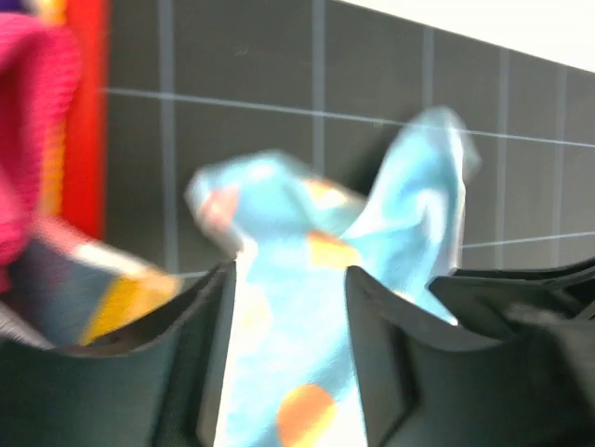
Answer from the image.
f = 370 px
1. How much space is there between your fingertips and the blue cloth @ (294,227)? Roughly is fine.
roughly 0.11 metres
